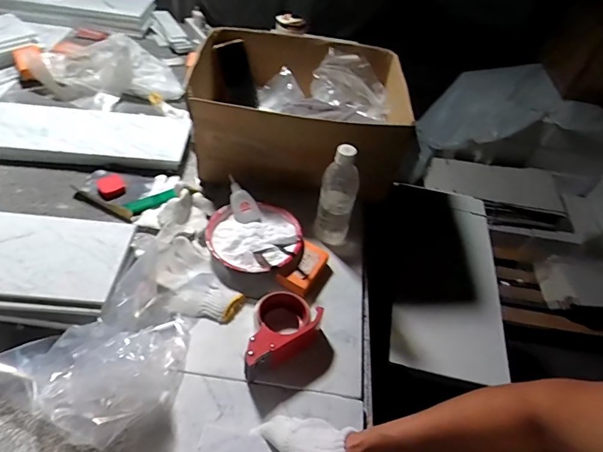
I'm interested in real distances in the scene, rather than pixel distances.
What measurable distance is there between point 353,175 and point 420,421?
1.357 ft

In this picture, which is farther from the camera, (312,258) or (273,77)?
(273,77)

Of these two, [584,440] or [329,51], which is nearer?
[584,440]

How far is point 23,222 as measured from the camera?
0.681 metres

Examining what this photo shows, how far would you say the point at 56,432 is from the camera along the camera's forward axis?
0.548 metres

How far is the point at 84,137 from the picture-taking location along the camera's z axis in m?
0.905

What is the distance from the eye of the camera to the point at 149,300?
679 mm

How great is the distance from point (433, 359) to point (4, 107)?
1.105 m

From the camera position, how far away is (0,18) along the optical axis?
1127mm

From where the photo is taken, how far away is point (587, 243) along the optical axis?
1.507m

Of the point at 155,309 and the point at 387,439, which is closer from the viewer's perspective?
the point at 387,439

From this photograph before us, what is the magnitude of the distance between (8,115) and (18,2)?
22.95 inches

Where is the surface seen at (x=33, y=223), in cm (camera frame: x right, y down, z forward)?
(-44.7, -0.3, 68.1)

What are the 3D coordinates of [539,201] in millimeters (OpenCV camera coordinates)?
(985, -103, 1692)

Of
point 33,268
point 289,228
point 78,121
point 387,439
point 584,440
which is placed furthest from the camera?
point 78,121

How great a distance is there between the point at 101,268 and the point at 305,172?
41.4 cm

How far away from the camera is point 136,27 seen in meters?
1.315

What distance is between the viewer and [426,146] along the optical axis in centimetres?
176.3

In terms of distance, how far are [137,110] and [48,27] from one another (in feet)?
1.867

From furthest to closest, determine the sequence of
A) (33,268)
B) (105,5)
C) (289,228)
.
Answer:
(105,5) → (289,228) → (33,268)

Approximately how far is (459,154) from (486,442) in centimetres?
144.4

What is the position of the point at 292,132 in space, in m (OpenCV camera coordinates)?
(-0.016, -0.170, 0.738)

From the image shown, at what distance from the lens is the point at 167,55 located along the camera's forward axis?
1.212 meters
